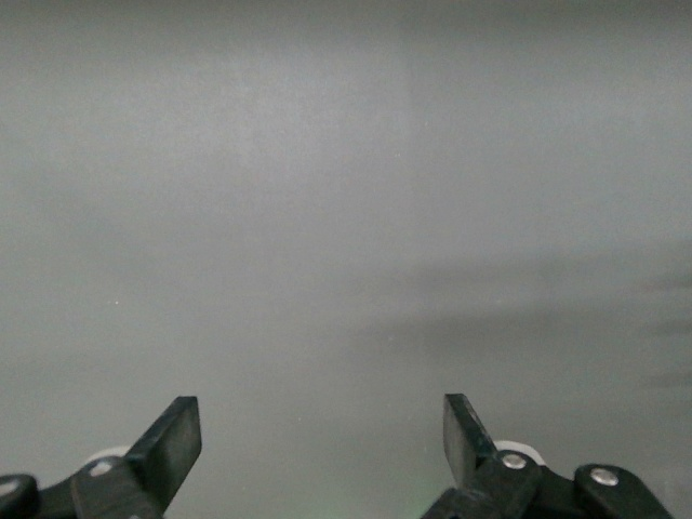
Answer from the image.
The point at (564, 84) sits 20 in from the camera.
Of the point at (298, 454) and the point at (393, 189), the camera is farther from the point at (298, 454).
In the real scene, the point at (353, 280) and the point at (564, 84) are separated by 14 in, point to point.
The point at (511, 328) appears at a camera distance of 23 in.
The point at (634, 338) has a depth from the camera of 23 in.
